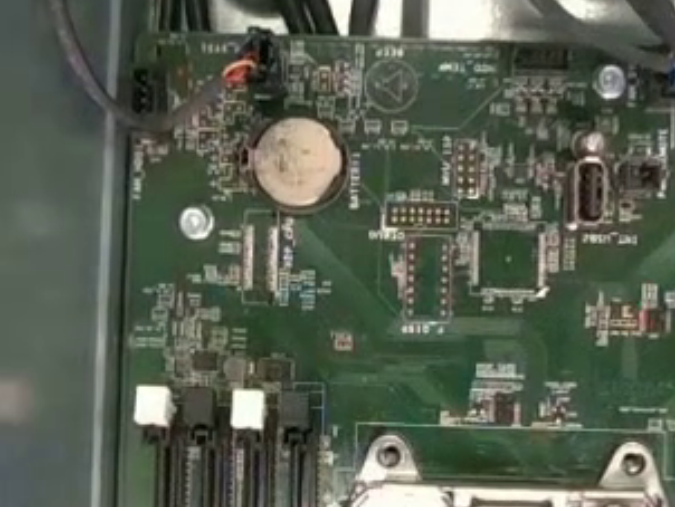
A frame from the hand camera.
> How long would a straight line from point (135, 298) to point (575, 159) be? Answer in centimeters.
Approximately 10.5 centimeters.
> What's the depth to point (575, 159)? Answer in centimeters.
Approximately 19.0 centimeters.
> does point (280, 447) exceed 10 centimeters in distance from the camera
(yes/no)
Yes.
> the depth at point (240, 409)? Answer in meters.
Approximately 0.190 meters.
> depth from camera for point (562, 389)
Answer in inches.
Approximately 7.8 inches.
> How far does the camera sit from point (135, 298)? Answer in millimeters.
Approximately 212 millimeters.
